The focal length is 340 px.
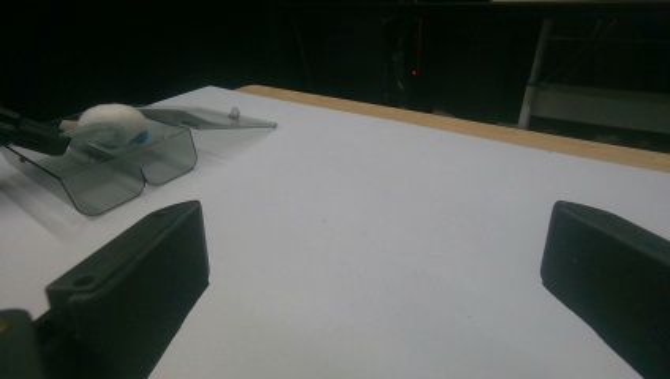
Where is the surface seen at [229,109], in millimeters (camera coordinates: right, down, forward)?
(-169, -129, 554)

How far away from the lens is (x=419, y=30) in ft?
6.464

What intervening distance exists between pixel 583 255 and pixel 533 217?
0.716 ft

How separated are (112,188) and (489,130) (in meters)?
0.437

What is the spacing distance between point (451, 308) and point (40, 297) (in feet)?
0.873

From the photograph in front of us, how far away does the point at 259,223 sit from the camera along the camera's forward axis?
28.6cm

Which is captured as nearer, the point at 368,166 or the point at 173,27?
the point at 368,166

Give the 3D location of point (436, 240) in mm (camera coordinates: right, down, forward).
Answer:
(76, 38, 254)

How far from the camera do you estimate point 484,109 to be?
5.912ft

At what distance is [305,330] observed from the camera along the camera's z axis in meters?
0.195

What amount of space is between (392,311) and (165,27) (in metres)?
1.063

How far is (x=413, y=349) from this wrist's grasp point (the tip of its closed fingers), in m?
0.110

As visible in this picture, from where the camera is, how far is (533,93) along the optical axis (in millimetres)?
1522

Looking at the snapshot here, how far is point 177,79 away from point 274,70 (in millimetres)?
475

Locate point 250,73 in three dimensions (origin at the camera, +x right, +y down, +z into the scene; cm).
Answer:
(-31.9, -43.9, 129.7)

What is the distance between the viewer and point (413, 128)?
17.36 inches

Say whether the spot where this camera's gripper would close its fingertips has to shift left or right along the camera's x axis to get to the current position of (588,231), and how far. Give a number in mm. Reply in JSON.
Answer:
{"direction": "right", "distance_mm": 48}

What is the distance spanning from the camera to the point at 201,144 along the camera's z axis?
1.435 ft

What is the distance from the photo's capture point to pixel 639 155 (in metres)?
0.372

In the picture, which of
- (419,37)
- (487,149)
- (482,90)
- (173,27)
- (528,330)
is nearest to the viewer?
(528,330)

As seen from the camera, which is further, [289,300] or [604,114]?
[604,114]

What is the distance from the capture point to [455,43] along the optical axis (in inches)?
71.49

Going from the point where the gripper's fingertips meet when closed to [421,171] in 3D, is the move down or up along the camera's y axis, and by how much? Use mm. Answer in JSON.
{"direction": "up", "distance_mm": 24}

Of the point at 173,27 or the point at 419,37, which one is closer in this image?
the point at 173,27

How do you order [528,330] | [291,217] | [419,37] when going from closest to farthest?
[528,330], [291,217], [419,37]

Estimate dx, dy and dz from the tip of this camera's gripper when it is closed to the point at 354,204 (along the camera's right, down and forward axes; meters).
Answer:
(0.009, 0.007, 0.190)

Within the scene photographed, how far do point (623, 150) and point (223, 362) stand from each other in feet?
1.492
